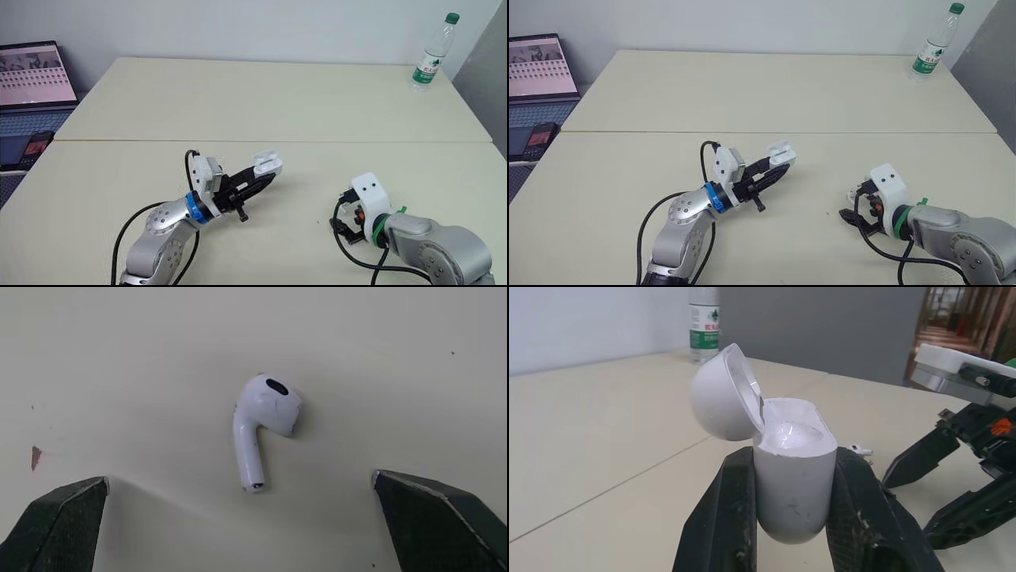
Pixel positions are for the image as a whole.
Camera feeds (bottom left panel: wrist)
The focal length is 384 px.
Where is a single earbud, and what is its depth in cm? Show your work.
Position in the image: (266, 414)
Edge pixels: (239, 472), (281, 383)
Span in pixels = √((281 − 239)² + (472 − 383)²) = 98 px
Real span ≈ 2.6 cm
Distance from the camera = focal length × real span ÷ span in pixels = 384 × 2.6 ÷ 98 = 10.2 cm
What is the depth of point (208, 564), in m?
0.10
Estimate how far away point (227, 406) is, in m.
0.11
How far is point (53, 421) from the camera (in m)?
0.12
